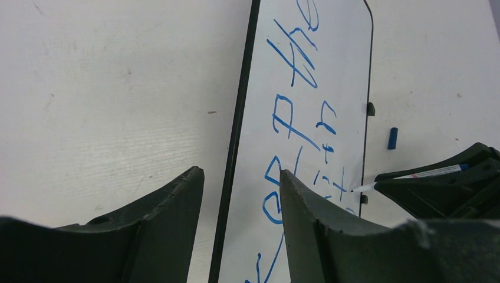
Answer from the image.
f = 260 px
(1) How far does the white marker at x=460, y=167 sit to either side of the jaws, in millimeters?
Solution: 246 millimeters to the right
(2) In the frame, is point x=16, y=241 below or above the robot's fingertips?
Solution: below
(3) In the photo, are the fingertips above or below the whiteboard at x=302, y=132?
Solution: below
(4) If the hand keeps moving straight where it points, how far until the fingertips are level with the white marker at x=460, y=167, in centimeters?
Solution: 8.3 centimeters
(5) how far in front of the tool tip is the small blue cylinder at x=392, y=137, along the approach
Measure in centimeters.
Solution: 22.3 centimeters
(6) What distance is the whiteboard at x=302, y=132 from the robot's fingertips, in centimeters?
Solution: 13.0 centimeters
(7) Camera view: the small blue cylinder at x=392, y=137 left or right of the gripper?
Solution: right
